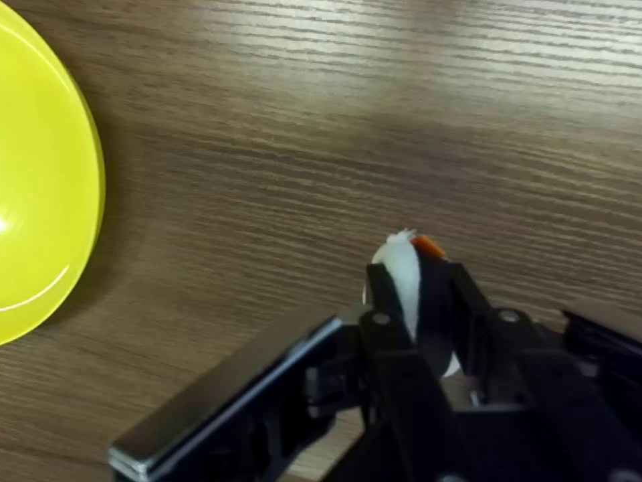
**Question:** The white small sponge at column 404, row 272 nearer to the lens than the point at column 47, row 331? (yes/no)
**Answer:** yes

